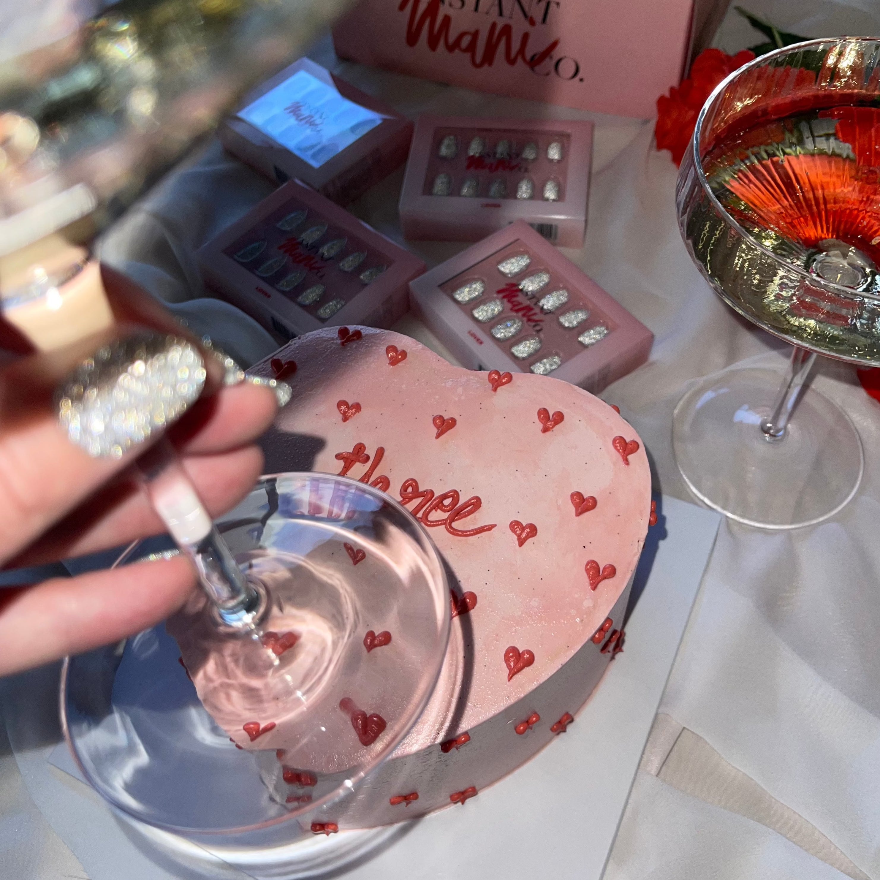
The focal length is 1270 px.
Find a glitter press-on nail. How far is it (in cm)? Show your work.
Position in the image: (129, 392)
Edge pixels: (64, 429), (198, 352)
Size in the image = sqrt((198 - 64)**2 + (429 - 352)**2) = 155 px
Real size ~ 2.0 cm
Distance = focal length * real size / size in the image = 1270 * 2.0 / 155 = 16.4 cm
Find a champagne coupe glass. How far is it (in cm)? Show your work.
Position in the image: (269, 669)
Edge pixels: (113, 806), (422, 531)
Size in the image = sqrt((422 - 113)**2 + (806 - 531)**2) = 414 px
Real size ~ 7.3 cm
Distance = focal length * real size / size in the image = 1270 * 7.3 / 414 = 22.4 cm
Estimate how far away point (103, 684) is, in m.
0.229
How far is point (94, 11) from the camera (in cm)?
13.7
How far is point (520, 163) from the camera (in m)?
0.315
